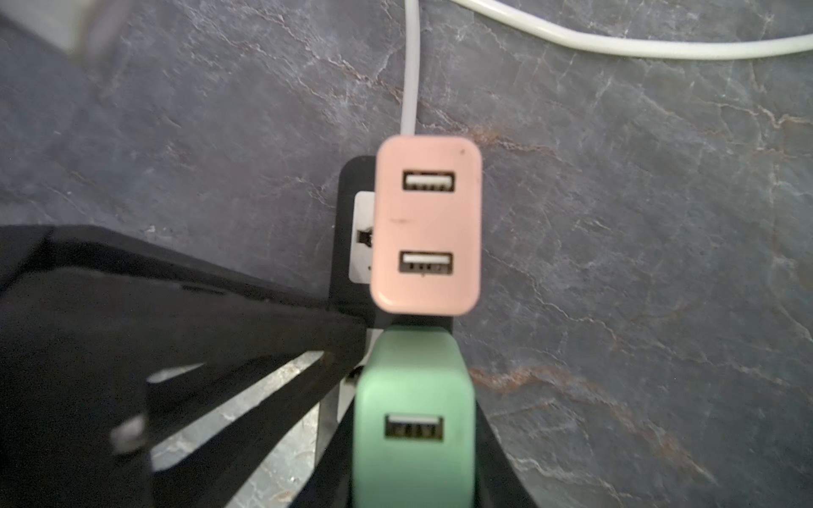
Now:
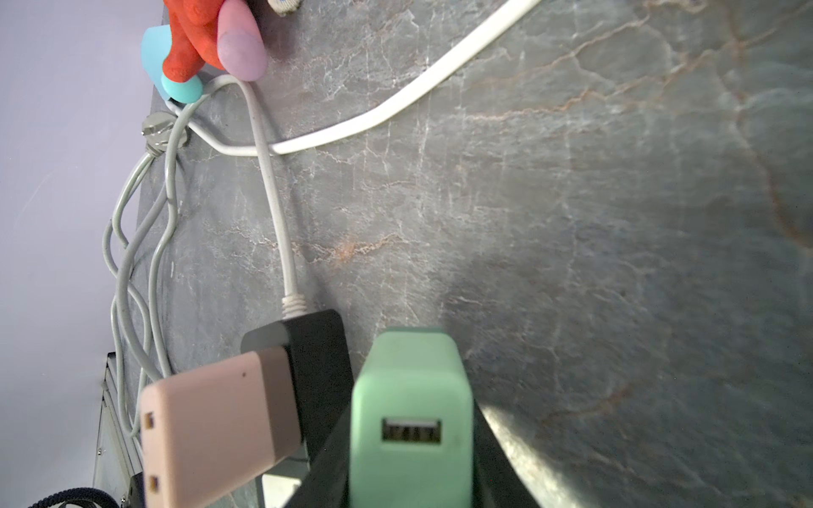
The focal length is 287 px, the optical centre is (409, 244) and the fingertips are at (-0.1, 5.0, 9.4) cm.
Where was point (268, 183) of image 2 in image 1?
[414, 9]
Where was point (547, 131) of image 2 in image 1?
[691, 140]
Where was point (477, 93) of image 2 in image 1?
[656, 85]
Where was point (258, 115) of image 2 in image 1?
out of view
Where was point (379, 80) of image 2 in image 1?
[576, 11]
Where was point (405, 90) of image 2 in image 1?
[602, 39]
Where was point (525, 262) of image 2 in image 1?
[652, 215]
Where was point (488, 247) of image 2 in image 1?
[630, 194]
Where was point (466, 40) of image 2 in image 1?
[662, 43]
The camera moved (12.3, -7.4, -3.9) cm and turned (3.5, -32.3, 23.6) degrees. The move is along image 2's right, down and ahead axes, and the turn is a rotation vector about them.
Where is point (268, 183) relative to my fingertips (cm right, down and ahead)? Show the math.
Match in image 1: (414, 9)
Lens distortion: small
Without the rotation = (414, 9) rotated by (-3.5, 32.3, -23.6) degrees = (482, 5)
Parallax in x = 482 - 268 = 214 px
Pixels from centre = 482 - 409 = 73 px
Depth = (focal length × move right - pixels from centre × move ahead) / parallax = (287 × 12.3 - 73 × (-3.9)) / 214 = (3530.1 - (-284.7)) / 214 = 3814.8 / 214 = 17.8 cm
Right of the camera ≈ -8.8 cm
Down from the camera ≈ -3.6 cm
Offset = (right, down, depth) - fingertips = (-8.8, -3.6, 17.8) - (-0.1, 5.0, 9.4) = (-8.7, -8.6, 8.4) cm
Between the fingers? no
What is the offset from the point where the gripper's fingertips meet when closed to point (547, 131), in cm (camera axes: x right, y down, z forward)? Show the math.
Match in image 1: (691, 140)
Lens distortion: small
Without the rotation = (691, 140) rotated by (-3.5, 32.3, -23.6) degrees = (1218, -301)
Parallax in x = 1218 - 547 = 671 px
Pixels from centre = 1218 - 409 = 809 px
Depth = (focal length × move right - pixels from centre × move ahead) / parallax = (287 × 12.3 - 809 × (-3.9)) / 671 = (3530.1 - (-3155.1)) / 671 = 6685.2 / 671 = 10.0 cm
Right of the camera ≈ 4.8 cm
Down from the camera ≈ -3.7 cm
Offset = (right, down, depth) - fingertips = (4.8, -3.7, 10.0) - (-0.1, 5.0, 9.4) = (4.9, -8.7, 0.6) cm
Between the fingers? no
